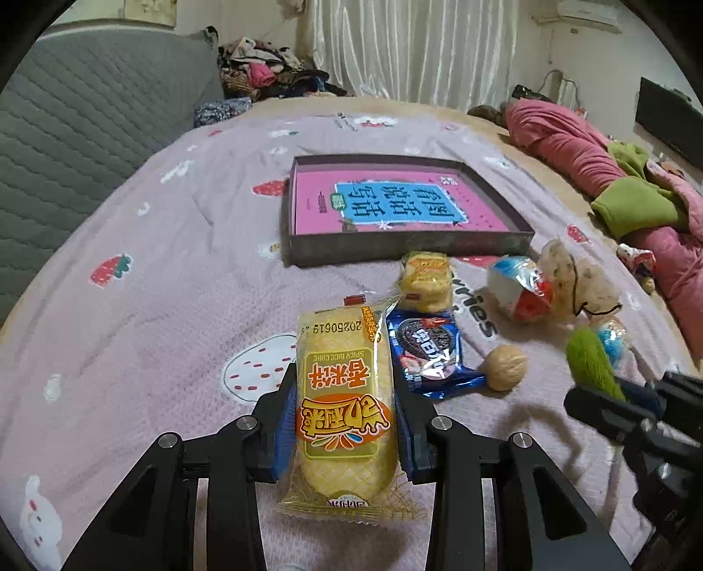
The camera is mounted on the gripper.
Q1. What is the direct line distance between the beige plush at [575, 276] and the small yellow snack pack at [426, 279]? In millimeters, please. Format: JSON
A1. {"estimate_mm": 131}

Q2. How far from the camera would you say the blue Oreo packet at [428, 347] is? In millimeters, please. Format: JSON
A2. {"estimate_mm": 177}

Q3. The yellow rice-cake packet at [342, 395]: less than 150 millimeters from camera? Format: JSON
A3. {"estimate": true}

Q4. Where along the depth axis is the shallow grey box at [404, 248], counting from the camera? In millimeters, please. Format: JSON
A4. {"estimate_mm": 271}

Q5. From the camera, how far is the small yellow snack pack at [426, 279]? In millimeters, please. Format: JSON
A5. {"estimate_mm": 200}

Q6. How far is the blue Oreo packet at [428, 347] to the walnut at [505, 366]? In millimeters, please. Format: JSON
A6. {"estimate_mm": 58}

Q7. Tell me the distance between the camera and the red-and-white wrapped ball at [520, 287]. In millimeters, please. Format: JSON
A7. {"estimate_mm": 187}

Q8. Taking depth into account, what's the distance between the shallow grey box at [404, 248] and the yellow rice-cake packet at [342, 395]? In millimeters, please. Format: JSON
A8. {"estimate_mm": 205}

